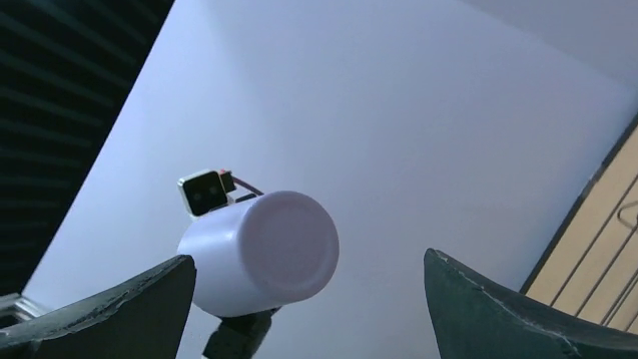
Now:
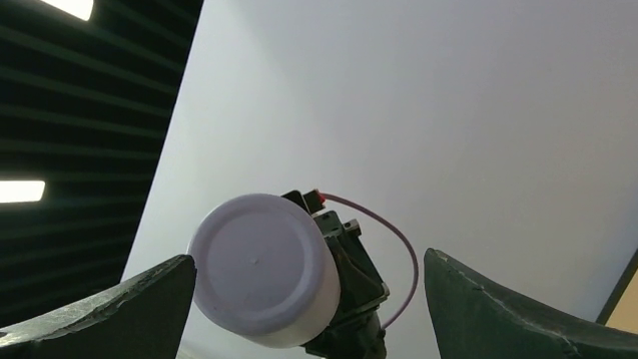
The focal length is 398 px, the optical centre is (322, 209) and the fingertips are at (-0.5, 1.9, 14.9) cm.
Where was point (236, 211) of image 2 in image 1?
[282, 202]
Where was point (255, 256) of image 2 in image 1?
[293, 243]
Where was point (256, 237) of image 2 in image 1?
[294, 224]
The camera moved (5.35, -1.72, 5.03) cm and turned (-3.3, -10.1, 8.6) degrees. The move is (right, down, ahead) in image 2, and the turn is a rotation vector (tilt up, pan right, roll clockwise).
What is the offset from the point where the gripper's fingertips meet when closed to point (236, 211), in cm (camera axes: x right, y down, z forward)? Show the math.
Match in image 1: (282, 202)
Lens distortion: small
Without the rotation = (282, 202) rotated by (3.3, 10.1, -8.6) degrees = (350, 180)
Parallax in x = 350 - 236 = 114 px
Pixels from centre = 350 - 322 = 28 px
Depth = (focal length * move right - pixels from centre * move ahead) / parallax = (398 * 5.35 - 28 * 5.03) / 114 = (2129.3 - 140.84) / 114 = 1988.46 / 114 = 17.4 cm
Right of the camera = (x - centre x) * depth / focal length = (236 - 322) * 17.4 / 398 = -3.8 cm
Down from the camera = (y - centre y) * depth / focal length = (211 - 209) * 17.4 / 398 = 0.1 cm
From the fingertips = (right, down, depth) - fingertips = (-3.8, 0.1, 17.4) - (-0.5, 1.9, 14.9) = (-3.3, -1.8, 2.5) cm
Between the fingers? no
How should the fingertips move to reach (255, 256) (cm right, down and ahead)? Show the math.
Match in image 1: (293, 243)
Lens distortion: small
Without the rotation = (293, 243) rotated by (3.3, 10.1, -8.6) degrees = (367, 219)
Parallax in x = 367 - 255 = 112 px
Pixels from centre = 367 - 322 = 45 px
Depth = (focal length * move right - pixels from centre * move ahead) / parallax = (398 * 5.35 - 45 * 5.03) / 112 = (2129.3 - 226.35) / 112 = 1902.95 / 112 = 17.0 cm
Right of the camera = (x - centre x) * depth / focal length = (255 - 322) * 17.0 / 398 = -2.9 cm
Down from the camera = (y - centre y) * depth / focal length = (256 - 209) * 17.0 / 398 = 2.0 cm
From the fingertips = (right, down, depth) - fingertips = (-2.9, 2.0, 17.0) - (-0.5, 1.9, 14.9) = (-2.4, 0.1, 2.1) cm
Between the fingers? maybe
